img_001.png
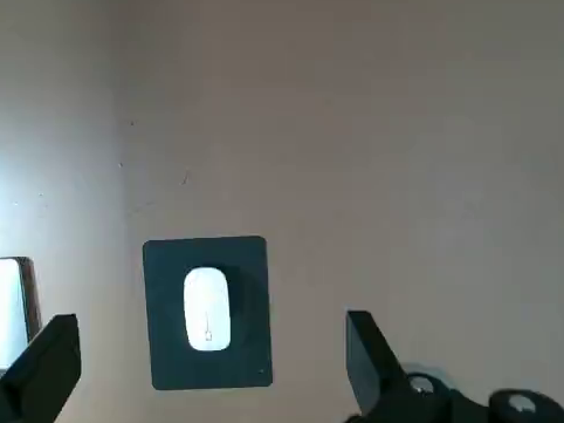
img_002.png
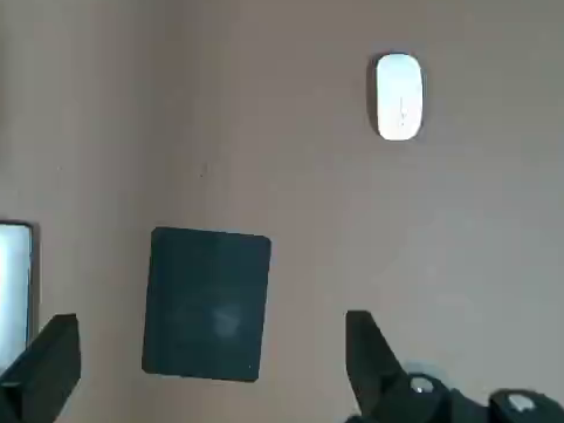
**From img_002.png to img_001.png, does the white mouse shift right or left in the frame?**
Left.

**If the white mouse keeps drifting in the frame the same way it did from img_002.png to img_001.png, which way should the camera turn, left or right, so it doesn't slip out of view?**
Left.

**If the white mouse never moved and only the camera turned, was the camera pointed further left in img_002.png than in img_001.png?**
Yes.

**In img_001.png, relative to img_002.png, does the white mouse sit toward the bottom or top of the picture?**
Bottom.

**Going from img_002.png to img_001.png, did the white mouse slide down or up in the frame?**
Down.

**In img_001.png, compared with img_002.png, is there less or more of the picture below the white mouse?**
Less.

